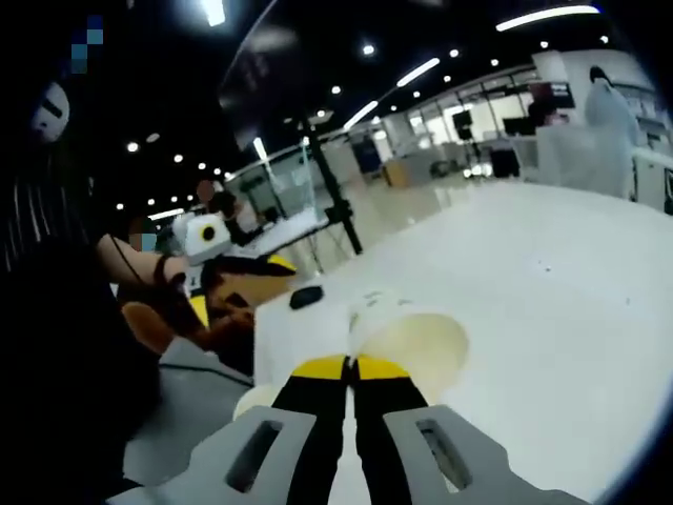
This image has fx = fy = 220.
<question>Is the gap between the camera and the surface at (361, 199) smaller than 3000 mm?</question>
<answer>No.</answer>
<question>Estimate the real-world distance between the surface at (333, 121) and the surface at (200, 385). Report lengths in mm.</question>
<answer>About 5945 mm.</answer>
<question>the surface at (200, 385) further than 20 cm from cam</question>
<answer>Yes.</answer>
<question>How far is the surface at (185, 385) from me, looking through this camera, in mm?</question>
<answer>About 245 mm.</answer>
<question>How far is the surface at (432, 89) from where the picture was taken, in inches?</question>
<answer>About 157.5 in.</answer>
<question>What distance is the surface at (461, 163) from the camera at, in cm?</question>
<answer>About 443.2 cm.</answer>
